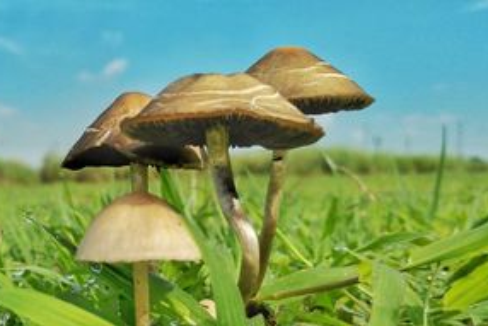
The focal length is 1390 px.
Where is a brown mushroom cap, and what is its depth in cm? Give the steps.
Location: (222, 110)
Opposite edges: (125, 120), (323, 130)
Size in the image = √((323 - 125)² + (130 - 120)²) = 198 px
Physical size ≈ 4.0 cm
Distance = focal length · physical size / size in the image = 1390 · 4.0 / 198 = 28.1 cm
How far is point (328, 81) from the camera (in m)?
0.315
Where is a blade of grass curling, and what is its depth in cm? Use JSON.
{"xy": [222, 296], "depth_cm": 27.1}
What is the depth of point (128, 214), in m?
0.266
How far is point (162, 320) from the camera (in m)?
0.317
